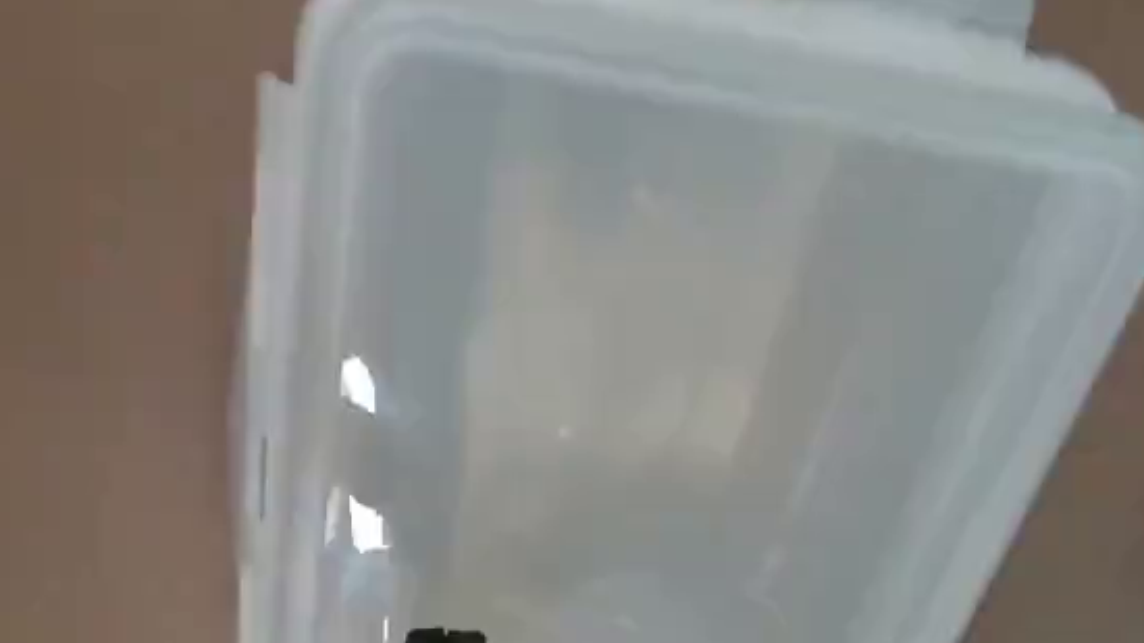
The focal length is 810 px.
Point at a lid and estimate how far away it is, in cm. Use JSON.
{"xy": [697, 300], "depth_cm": 25.7}
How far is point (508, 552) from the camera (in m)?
0.290
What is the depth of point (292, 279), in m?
0.241
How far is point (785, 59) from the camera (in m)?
0.152
